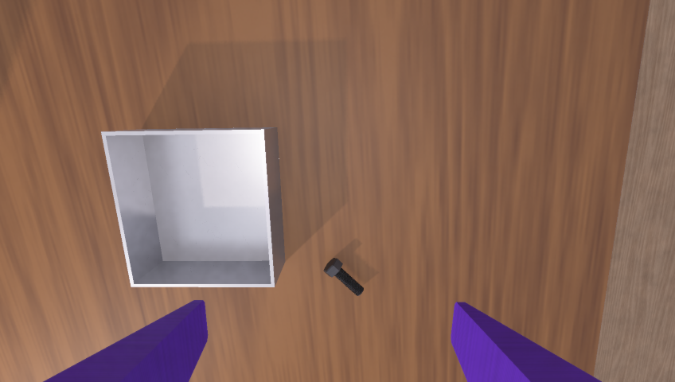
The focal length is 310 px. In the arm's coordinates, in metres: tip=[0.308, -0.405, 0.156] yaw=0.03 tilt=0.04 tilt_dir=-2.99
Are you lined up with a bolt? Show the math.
Bolt: pixel (343, 276)
Where the gripper would land: (337, 224)
Gap right in the image ≈ 0.006 m
Gap up in the image ≈ -0.037 m
Image right, in the arm's axes = (cos(yaw), sin(yaw)) = (cos(0.03), sin(0.03)) = (1.000, 0.030)
Image up, in the arm's axes = (-sin(yaw), cos(yaw)) = (-0.030, 1.000)
Move = gap right * image right + gap up * image up = 0.006 * (1.000, 0.030) + (-0.037) * (-0.030, 1.000) = (0.007, -0.037) m
Target = tip + move = (0.308, -0.405) + (0.007, -0.037) = (0.315, -0.442) m
Length of the move = sqrt(0.007^2 + (-0.037)^2) = 0.038 m
Lined up (within 0.02 m)? 0.038 >= 0.02, so no
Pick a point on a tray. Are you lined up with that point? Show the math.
Tray: pixel (198, 205)
Where the gripper would land: (337, 224)
Gap right in the image ≈ -0.099 m
Gap up in the image ≈ 0.012 m
Image right, in the arm's axes = (cos(yaw), sin(yaw)) = (cos(0.03), sin(0.03)) = (1.000, 0.030)
Image up, in the arm's axes = (-sin(yaw), cos(yaw)) = (-0.030, 1.000)
Move = gap right * image right + gap up * image up = -0.099 * (1.000, 0.030) + 0.012 * (-0.030, 1.000) = (-0.099, 0.009) m
Target = tip + move = (0.308, -0.405) + (-0.099, 0.009) = (0.209, -0.396) m
Length of the move = sqrt((-0.099)^2 + 0.009^2) = 0.099 m
Lined up (within 0.02 m)? 0.099 >= 0.02, so no
